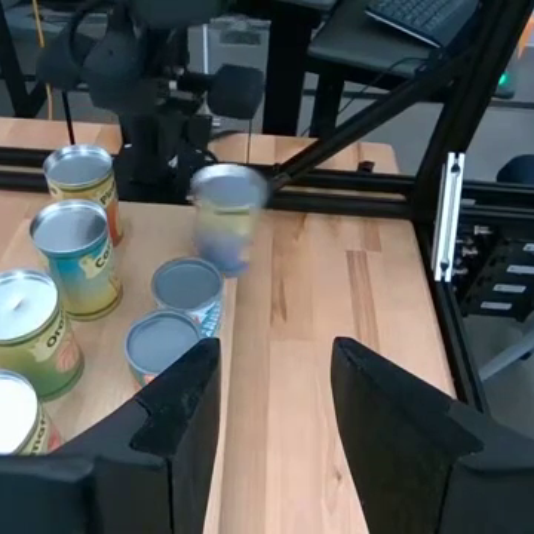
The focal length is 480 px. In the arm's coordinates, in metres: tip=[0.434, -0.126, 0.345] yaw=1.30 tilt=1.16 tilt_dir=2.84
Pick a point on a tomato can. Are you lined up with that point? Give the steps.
Tomato can: pixel (68, 224)
Going straight down, the gripper lands: below the image
Gap right in the image ≈ -0.140 m
Gap up in the image ≈ 0.269 m
Image right, in the arm's axes = (cos(yaw), sin(yaw)) = (cos(1.30), sin(1.30)) = (0.267, 0.964)
Image up, in the arm's axes = (-sin(yaw), cos(yaw)) = (-0.964, 0.267)
Move = gap right * image right + gap up * image up = -0.140 * (0.267, 0.964) + 0.269 * (-0.964, 0.267) = (-0.297, -0.063) m
New position = tip + move = (0.434, -0.126) + (-0.297, -0.063) = (0.137, -0.189) m
Distance to move = sqrt((-0.297)^2 + (-0.063)^2) = 0.304 m
Lined up (within 0.02 m)? 0.304 >= 0.02, so no
